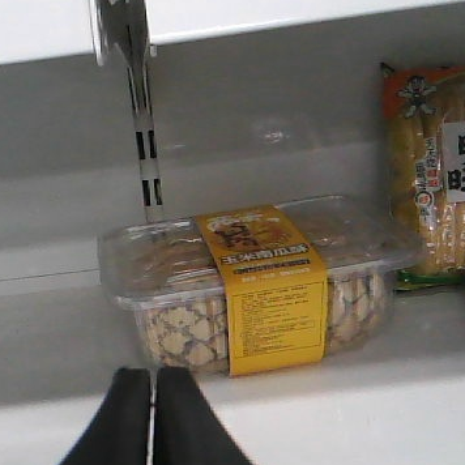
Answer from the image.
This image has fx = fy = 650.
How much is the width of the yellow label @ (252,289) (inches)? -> That'd be about 2.9 inches.
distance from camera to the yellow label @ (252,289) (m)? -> 0.455 meters from the camera.
